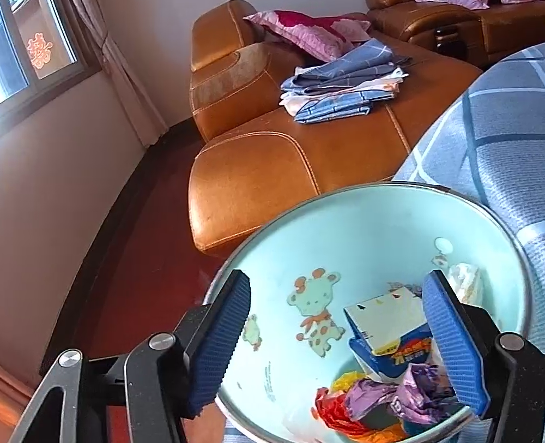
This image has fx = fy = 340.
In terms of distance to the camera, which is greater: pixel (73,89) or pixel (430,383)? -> pixel (73,89)
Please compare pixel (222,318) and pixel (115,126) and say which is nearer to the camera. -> pixel (222,318)
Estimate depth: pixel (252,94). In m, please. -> 1.129
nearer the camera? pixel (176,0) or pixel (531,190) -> pixel (531,190)
